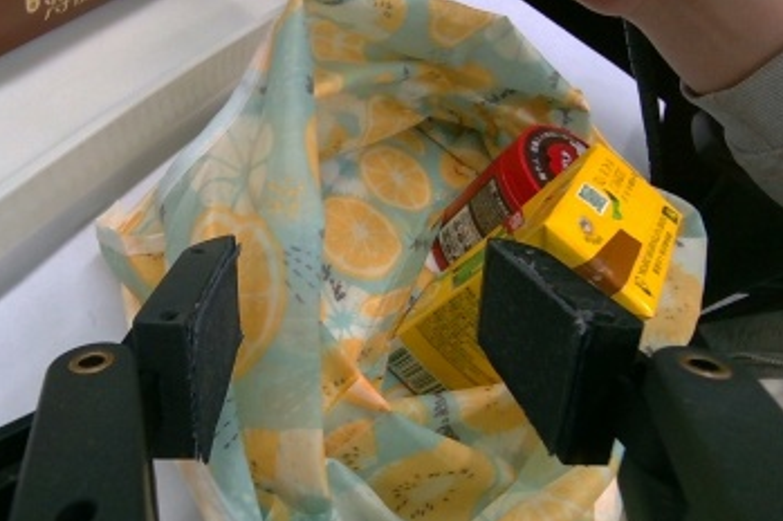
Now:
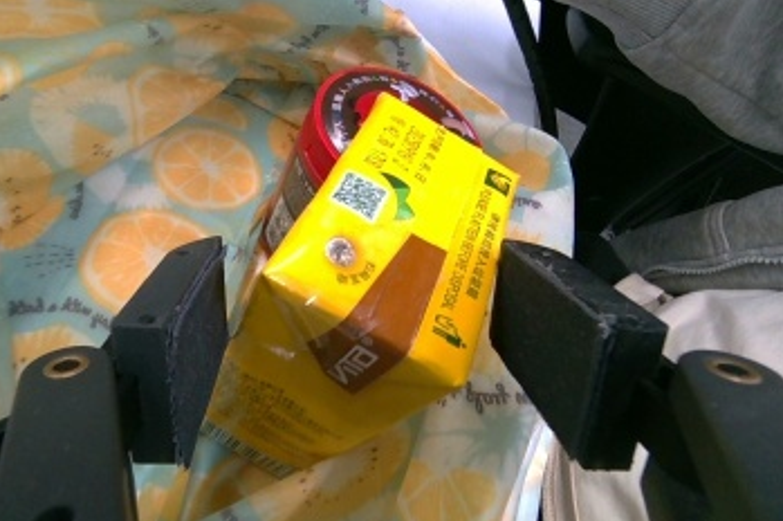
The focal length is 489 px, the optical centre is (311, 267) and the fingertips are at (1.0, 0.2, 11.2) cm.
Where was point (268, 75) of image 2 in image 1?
[451, 118]
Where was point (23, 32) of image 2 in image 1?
[332, 57]
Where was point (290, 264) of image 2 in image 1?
[558, 223]
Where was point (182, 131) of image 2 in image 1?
[380, 146]
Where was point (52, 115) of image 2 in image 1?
[323, 114]
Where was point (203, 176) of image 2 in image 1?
[392, 182]
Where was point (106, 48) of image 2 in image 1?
[382, 76]
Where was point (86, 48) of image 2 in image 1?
[373, 74]
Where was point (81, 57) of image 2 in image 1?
[370, 80]
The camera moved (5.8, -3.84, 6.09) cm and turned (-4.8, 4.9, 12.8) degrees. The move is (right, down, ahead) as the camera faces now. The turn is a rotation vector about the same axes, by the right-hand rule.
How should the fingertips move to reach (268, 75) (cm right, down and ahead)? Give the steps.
Same point in image 1: (451, 118)
Lens distortion: small
Without the rotation = (451, 118) rotated by (4.8, -4.9, -12.8) degrees = (369, 52)
Disparity in x = 369 - 268 = 101 px
Pixels from centre = 369 - 311 = 58 px
Depth = (focal length * move right - pixels from centre * move ahead) / disparity = (489 * 5.8 - 58 * 6.09) / 101 = (2836.2 - 353.22) / 101 = 2482.98 / 101 = 24.6 cm
Right of the camera = (x - centre x) * depth / focal length = (268 - 311) * 24.6 / 489 = -2.2 cm
Down from the camera = (y - centre y) * depth / focal length = (75 - 267) * 24.6 / 489 = -9.7 cm
From the fingertips = (right, down, depth) - fingertips = (-2.2, -9.7, 24.6) - (1.0, 0.2, 11.2) = (-3.2, -9.9, 13.4) cm
Would closing now pinch that exact spot? no
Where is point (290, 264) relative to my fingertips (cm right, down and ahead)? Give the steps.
Same point in image 1: (558, 223)
Lens distortion: small
Without the rotation = (558, 223) rotated by (4.8, -4.9, -12.8) degrees = (491, 136)
Disparity in x = 491 - 290 = 201 px
Pixels from centre = 491 - 311 = 180 px
Depth = (focal length * move right - pixels from centre * move ahead) / disparity = (489 * 5.8 - 180 * 6.09) / 201 = (2836.2 - 1096.2) / 201 = 1740 / 201 = 8.7 cm
Right of the camera = (x - centre x) * depth / focal length = (290 - 311) * 8.7 / 489 = -0.4 cm
Down from the camera = (y - centre y) * depth / focal length = (264 - 267) * 8.7 / 489 = -0.1 cm
From the fingertips = (right, down, depth) - fingertips = (-0.4, -0.1, 8.7) - (1.0, 0.2, 11.2) = (-1.4, -0.3, -2.5) cm
Would closing now pinch that exact spot? yes
